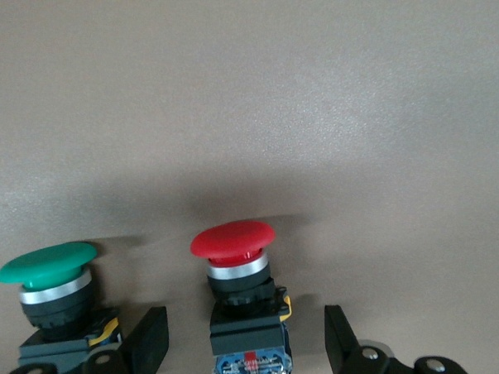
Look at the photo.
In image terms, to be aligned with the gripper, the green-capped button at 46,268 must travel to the right.
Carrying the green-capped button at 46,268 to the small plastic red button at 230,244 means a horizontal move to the right in the frame.
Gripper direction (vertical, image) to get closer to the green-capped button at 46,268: up.
